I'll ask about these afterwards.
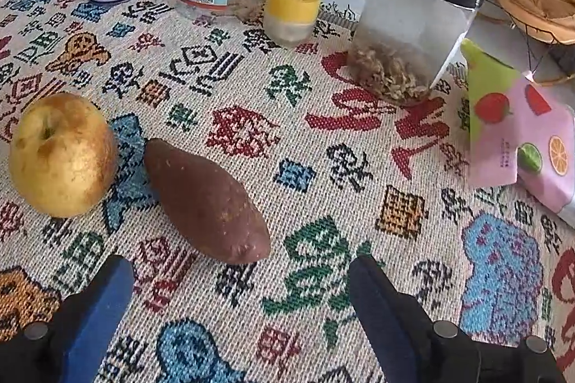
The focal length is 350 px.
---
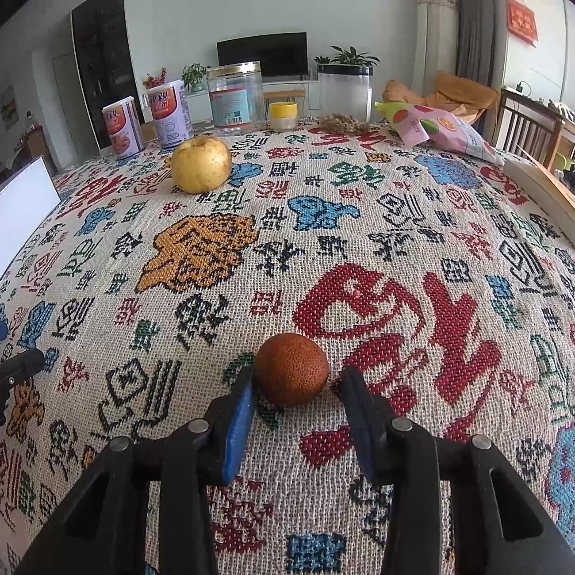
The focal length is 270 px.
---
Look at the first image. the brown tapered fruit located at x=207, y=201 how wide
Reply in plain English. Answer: I'd estimate 4 cm.
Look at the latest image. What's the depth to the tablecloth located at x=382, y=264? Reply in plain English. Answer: Around 17 cm.
